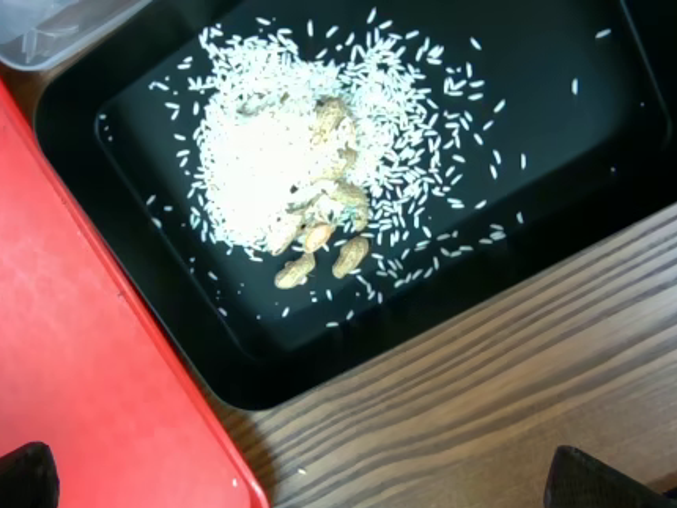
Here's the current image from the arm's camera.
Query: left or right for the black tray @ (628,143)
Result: right
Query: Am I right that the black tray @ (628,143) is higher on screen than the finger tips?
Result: yes
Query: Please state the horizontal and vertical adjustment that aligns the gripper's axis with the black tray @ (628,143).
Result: 159 mm right, 30 mm up
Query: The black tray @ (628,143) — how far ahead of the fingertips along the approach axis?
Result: roughly 183 mm
